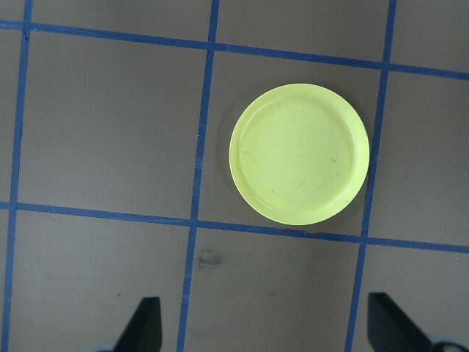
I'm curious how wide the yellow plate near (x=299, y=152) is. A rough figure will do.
19 centimetres

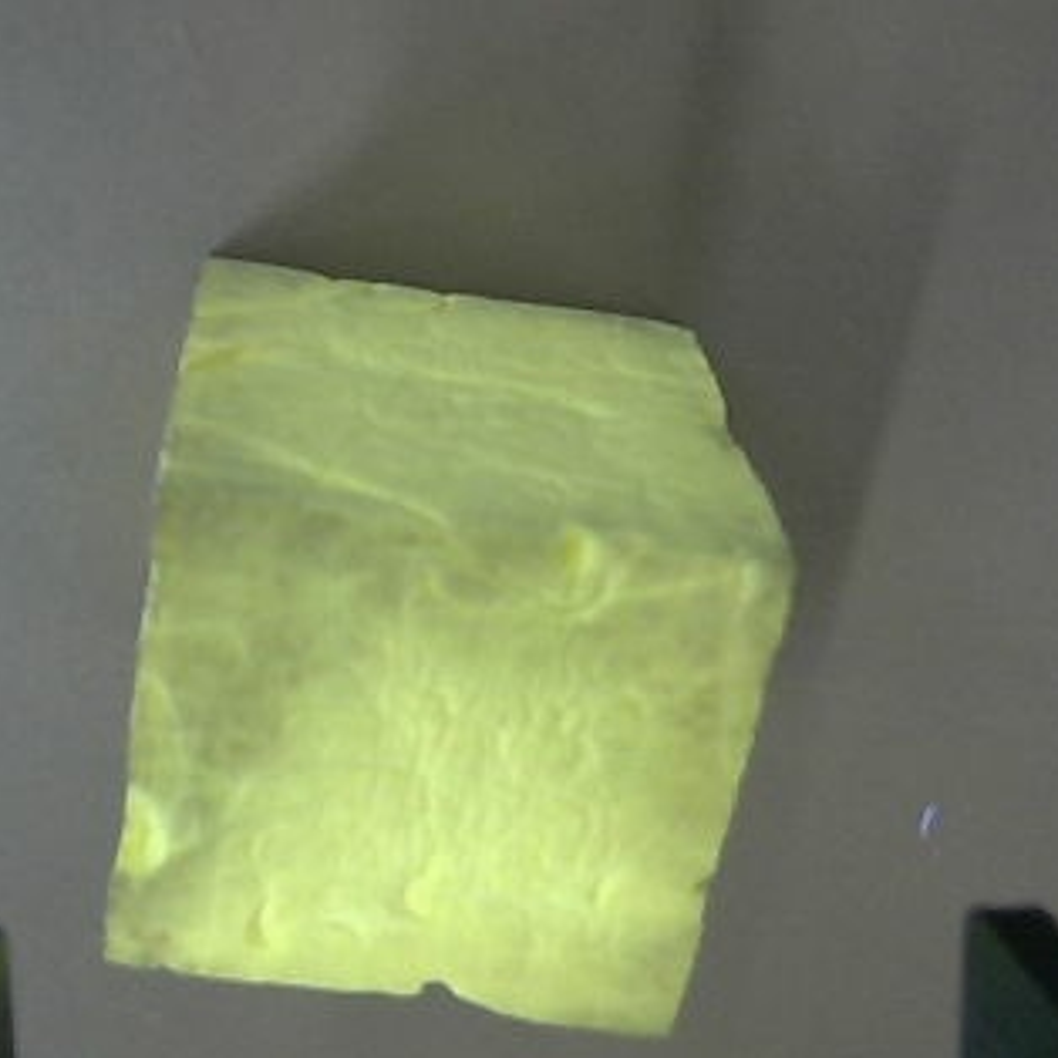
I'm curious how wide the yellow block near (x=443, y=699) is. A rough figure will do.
6 centimetres

